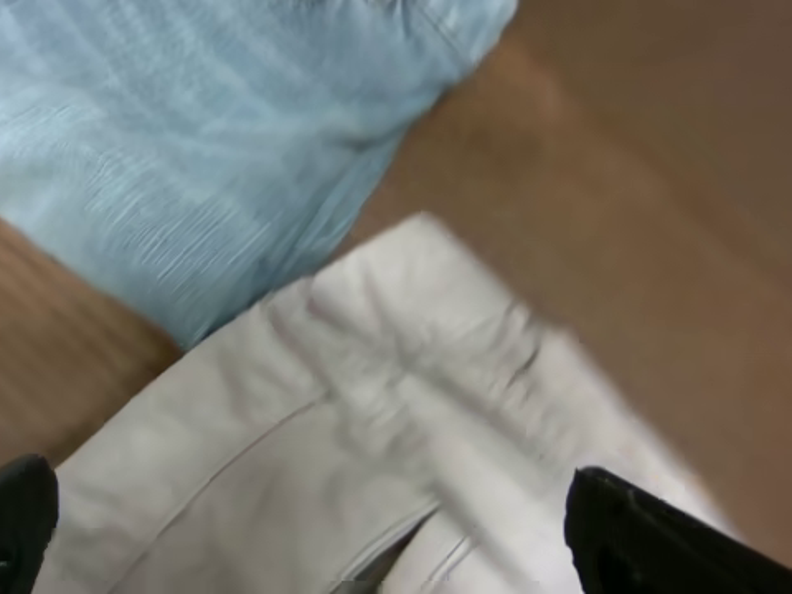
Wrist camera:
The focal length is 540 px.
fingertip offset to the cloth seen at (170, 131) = 5.8 cm to the left, 3.8 cm up, 15.0 cm forward
